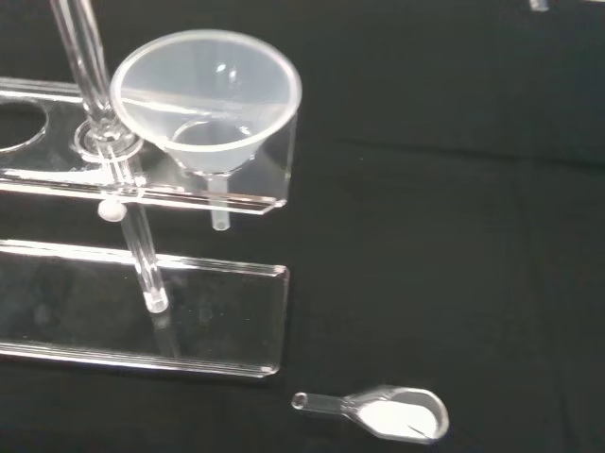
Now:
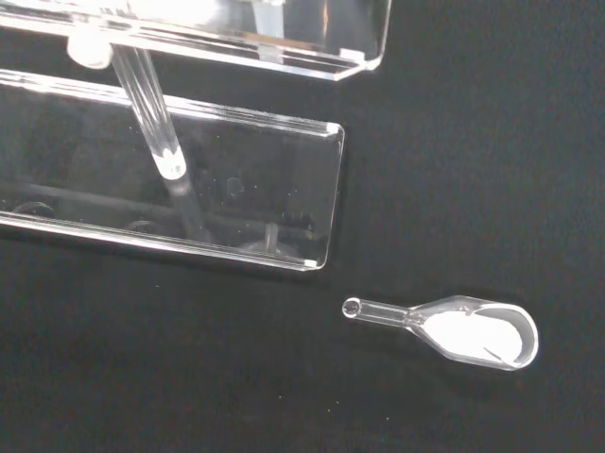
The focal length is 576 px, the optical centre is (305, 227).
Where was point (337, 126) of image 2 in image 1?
[283, 267]
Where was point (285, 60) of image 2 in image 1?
[230, 204]
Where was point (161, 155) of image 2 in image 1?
[149, 291]
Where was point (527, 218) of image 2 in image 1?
[431, 326]
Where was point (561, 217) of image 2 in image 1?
[457, 324]
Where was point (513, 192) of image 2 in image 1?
[420, 307]
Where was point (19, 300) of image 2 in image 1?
[33, 414]
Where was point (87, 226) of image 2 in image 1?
[89, 353]
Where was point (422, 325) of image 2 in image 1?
[355, 411]
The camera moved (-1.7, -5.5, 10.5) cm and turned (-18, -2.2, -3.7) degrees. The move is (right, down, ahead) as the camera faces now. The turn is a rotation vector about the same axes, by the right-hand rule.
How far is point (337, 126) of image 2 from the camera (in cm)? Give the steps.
Same point in image 1: (283, 267)
Lens distortion: small
With the camera's turn undone = (283, 267) rotated by (18, 2.2, 3.7) degrees = (308, 82)
Shift in y = 82 - 126 = -44 px
Pixels from centre = 82 - 227 = -145 px
Depth = (focal length · move down - pixels from centre · move ahead) / shift = (576 · (-5.5) - (-145) · 10.5) / (-44) = (-3168 - (-1522.5)) / (-44) = -1645.5 / (-44) = 37.4 cm
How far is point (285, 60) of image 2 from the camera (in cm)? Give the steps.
Same point in image 1: (230, 204)
Lens distortion: small
With the camera's turn undone = (230, 204) rotated by (18, 2.2, 3.7) degrees = (256, 10)
Shift in y = 10 - 60 = -50 px
Pixels from centre = 10 - 227 = -217 px
Depth = (focal length · move down - pixels from centre · move ahead) / shift = (576 · (-5.5) - (-217) · 10.5) / (-50) = (-3168 - (-2278.5)) / (-50) = -889.5 / (-50) = 17.8 cm
